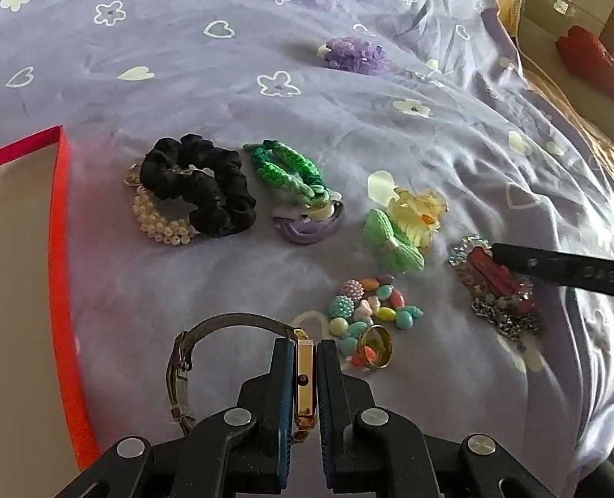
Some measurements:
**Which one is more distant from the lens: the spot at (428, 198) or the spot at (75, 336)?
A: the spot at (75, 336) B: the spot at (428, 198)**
B

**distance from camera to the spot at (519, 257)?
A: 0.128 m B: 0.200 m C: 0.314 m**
B

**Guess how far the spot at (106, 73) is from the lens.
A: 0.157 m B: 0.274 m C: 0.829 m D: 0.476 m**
B

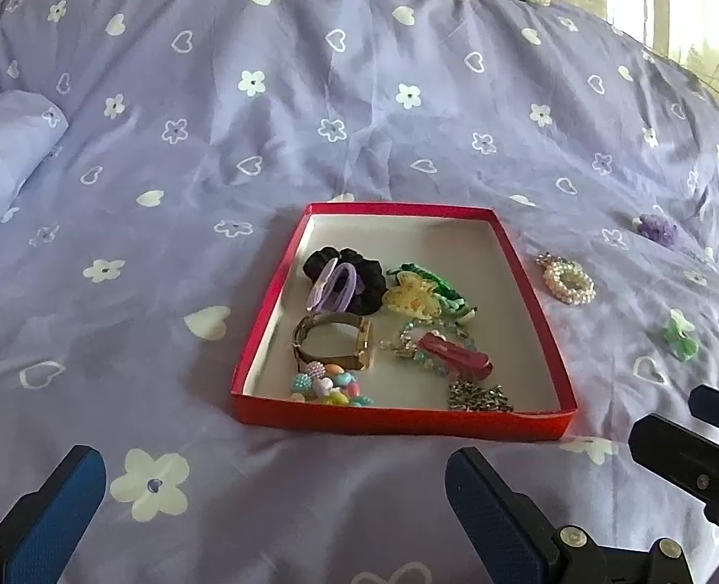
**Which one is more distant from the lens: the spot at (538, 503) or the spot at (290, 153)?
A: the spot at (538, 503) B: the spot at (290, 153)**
B

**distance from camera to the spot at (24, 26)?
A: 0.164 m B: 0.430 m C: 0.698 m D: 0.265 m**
B

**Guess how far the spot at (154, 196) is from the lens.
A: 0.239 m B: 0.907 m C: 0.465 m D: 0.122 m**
C

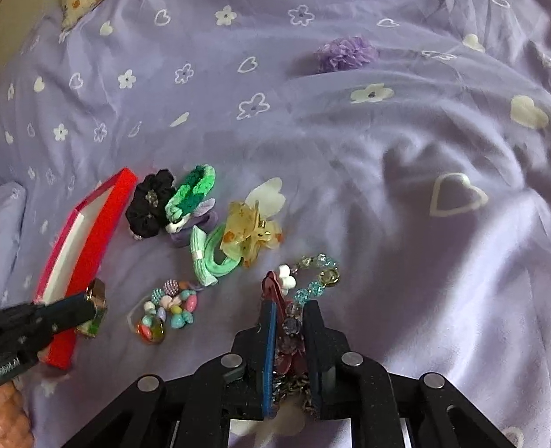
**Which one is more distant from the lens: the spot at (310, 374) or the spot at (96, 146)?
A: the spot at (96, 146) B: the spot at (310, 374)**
A

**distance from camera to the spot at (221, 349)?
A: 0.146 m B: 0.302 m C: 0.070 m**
A

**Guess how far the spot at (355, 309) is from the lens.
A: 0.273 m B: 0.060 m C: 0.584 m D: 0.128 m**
D

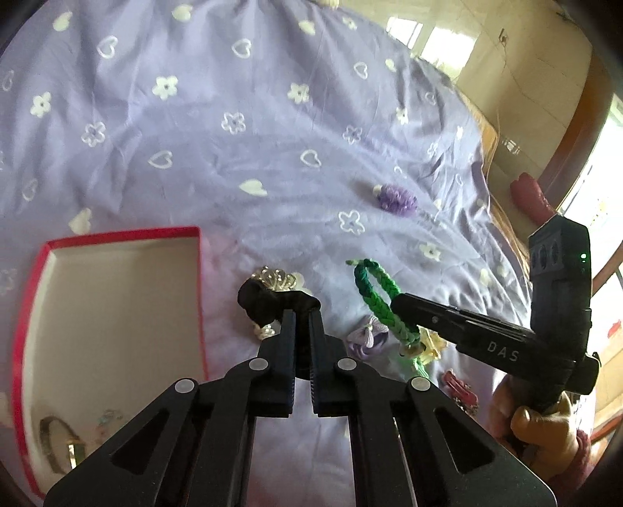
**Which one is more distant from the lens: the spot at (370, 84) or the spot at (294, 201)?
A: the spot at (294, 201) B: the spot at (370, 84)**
B

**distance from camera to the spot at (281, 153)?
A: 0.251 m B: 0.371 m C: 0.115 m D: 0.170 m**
B

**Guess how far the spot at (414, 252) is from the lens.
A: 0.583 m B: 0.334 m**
B

